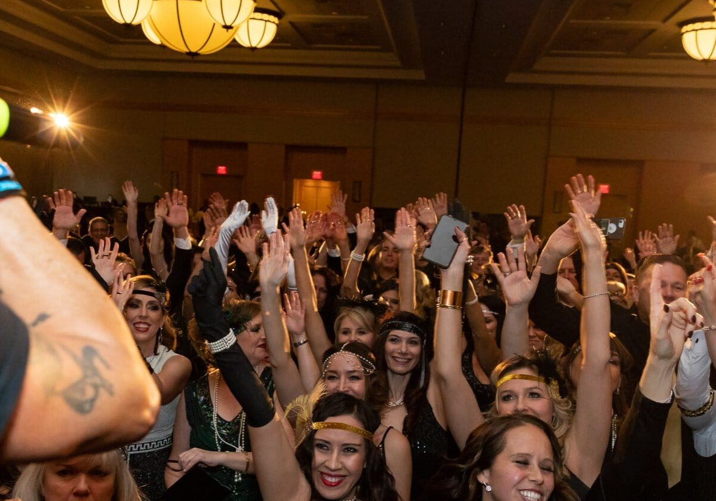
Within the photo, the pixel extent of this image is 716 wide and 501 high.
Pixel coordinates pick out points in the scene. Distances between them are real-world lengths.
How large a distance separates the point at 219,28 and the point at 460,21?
9.74 ft

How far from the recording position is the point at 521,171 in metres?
15.6

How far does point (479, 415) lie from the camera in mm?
3294

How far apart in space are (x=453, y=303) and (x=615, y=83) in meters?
12.5

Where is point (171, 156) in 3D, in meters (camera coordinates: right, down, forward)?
(-3.67, -1.85, 16.13)

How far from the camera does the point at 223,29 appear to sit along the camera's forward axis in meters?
8.76

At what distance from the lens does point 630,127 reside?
50.3 ft

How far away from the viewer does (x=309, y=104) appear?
51.7 ft

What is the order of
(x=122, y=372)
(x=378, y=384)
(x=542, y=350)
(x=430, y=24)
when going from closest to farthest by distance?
(x=122, y=372), (x=378, y=384), (x=542, y=350), (x=430, y=24)

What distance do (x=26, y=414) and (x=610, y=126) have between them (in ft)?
51.2

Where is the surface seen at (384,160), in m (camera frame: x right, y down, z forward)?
(0.50, -1.70, 15.83)

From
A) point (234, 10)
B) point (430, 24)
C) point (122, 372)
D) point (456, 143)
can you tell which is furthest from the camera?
point (456, 143)

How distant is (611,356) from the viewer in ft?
11.4

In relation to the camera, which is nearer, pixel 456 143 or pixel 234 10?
pixel 234 10

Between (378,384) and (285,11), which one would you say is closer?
(378,384)

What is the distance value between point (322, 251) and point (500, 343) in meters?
2.69

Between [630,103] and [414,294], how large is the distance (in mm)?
12113

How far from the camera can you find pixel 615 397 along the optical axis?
3472 millimetres

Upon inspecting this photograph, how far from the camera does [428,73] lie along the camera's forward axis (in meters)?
13.9

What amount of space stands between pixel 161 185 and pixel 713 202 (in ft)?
34.2

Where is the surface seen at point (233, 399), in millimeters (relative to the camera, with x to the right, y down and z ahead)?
(-547, 654, 3529)

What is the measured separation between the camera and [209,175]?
16316 millimetres
